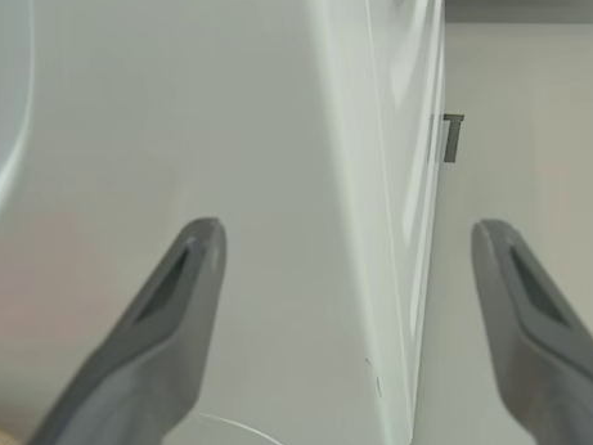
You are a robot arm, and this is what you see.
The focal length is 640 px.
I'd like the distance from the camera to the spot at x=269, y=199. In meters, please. The spot at x=269, y=199 sits about 0.194 meters away.
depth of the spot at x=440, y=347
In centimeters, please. Looks like 45.8 centimeters.
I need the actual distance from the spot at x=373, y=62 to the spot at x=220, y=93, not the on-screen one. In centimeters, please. Roughly 6.8 centimeters in a straight line.
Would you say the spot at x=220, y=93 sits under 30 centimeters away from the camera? yes
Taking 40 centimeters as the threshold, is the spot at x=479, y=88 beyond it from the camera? yes
